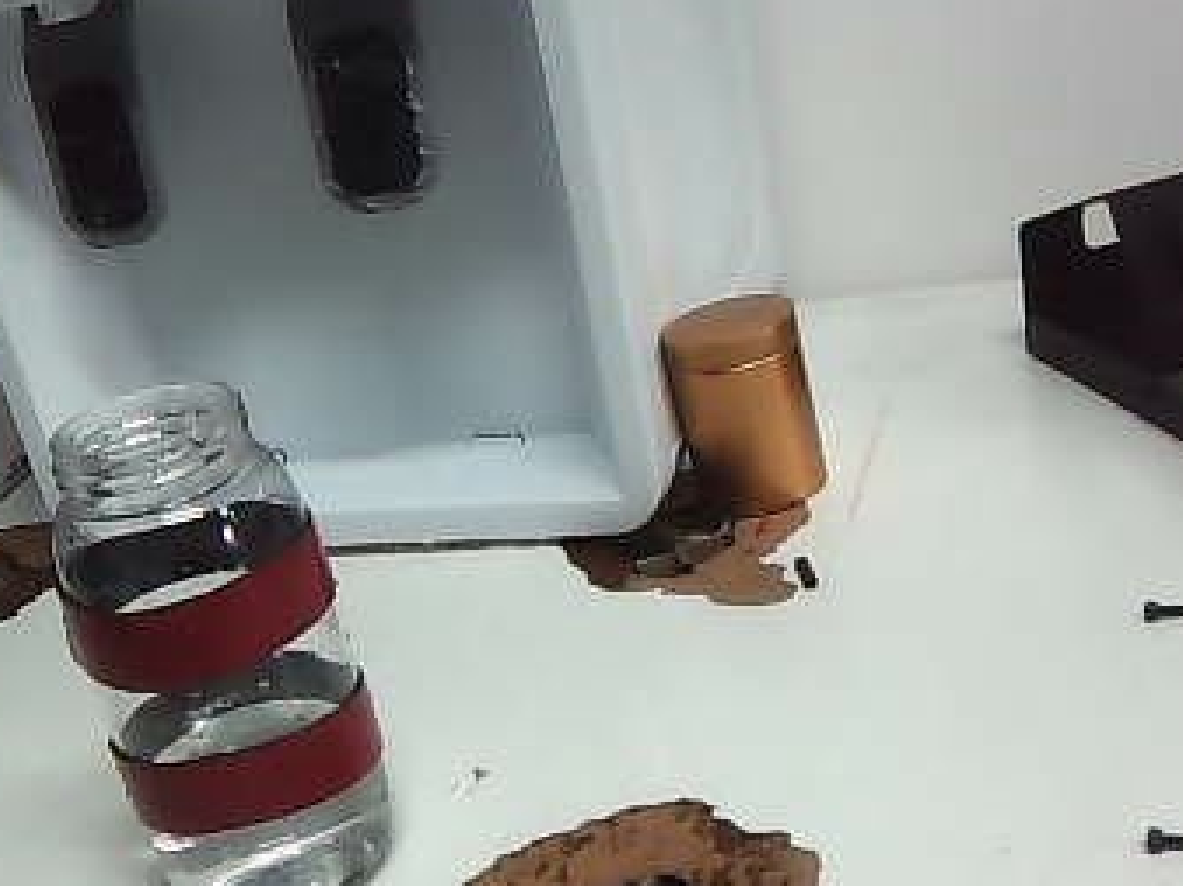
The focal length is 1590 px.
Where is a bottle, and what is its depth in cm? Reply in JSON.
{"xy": [190, 562], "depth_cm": 36.0}
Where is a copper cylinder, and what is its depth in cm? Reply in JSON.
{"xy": [726, 351], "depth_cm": 53.1}
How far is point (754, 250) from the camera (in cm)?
67.6
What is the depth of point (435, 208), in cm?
55.6
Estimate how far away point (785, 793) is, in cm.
40.2
